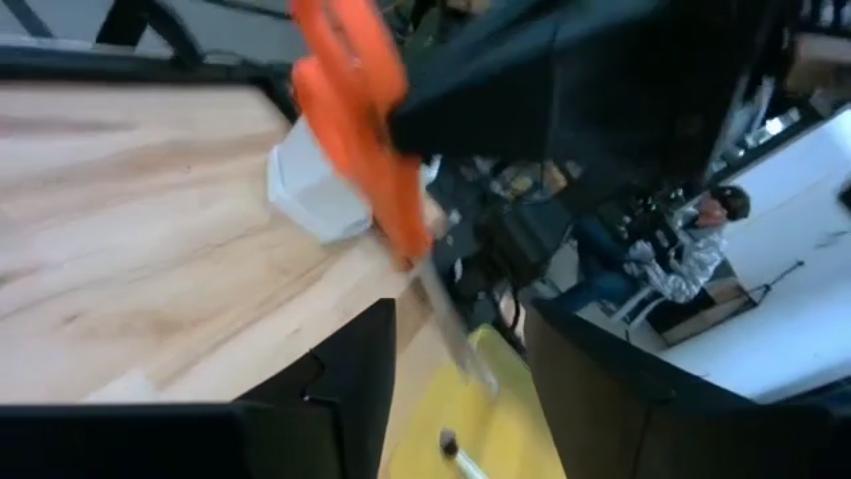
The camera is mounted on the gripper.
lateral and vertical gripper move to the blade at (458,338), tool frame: right by 2 centimetres; down by 23 centimetres
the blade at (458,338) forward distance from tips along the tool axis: 36 centimetres
